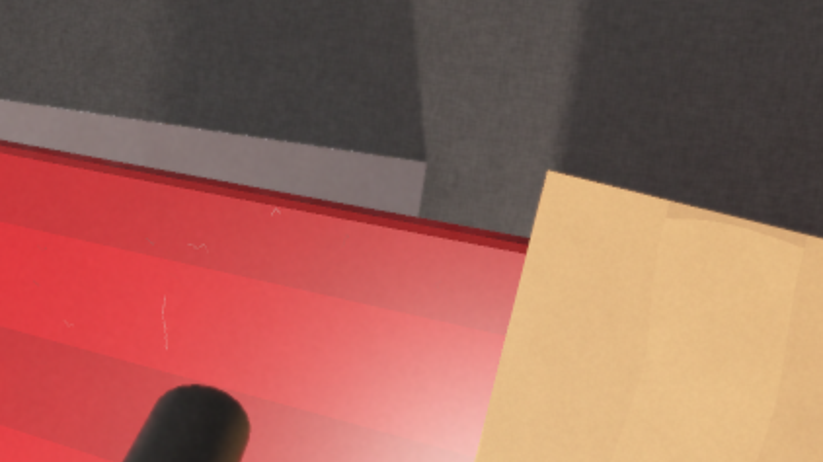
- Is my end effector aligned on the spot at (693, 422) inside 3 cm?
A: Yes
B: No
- B
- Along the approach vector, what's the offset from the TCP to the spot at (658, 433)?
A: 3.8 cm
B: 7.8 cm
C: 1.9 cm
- B
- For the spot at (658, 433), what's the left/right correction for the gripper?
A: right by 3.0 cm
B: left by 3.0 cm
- A
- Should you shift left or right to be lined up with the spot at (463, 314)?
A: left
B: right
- A
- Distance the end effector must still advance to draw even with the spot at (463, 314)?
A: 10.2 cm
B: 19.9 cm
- A
